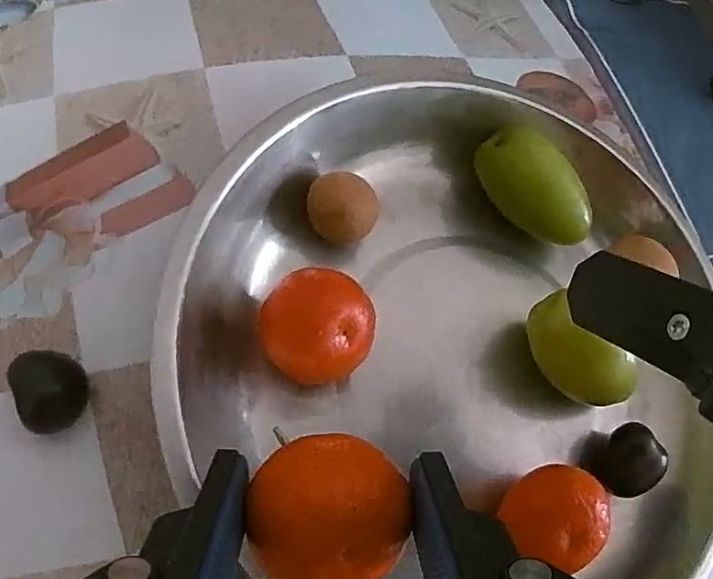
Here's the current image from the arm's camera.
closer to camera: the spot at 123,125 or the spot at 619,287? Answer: The spot at 619,287.
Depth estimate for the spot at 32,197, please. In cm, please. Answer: 18.9 cm.
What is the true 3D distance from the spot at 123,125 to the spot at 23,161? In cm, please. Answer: 4.4 cm.
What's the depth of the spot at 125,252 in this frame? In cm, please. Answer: 19.1 cm.
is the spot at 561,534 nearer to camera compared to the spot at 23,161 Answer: Yes.
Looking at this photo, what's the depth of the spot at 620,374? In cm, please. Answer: 18.9 cm.
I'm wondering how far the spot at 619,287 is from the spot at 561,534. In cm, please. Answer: 8.9 cm.
